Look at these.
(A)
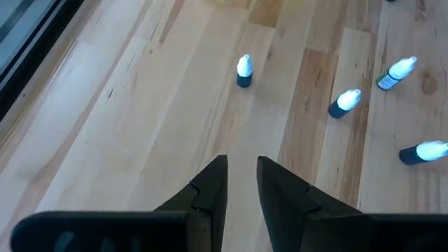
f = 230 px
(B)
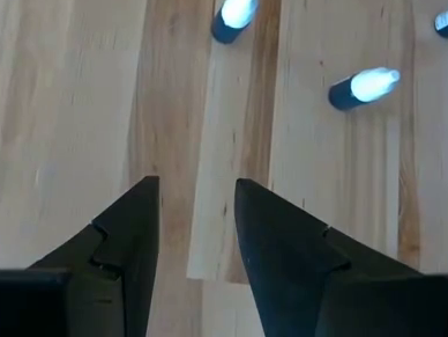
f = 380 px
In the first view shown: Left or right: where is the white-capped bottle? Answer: right
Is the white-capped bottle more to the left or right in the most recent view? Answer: right
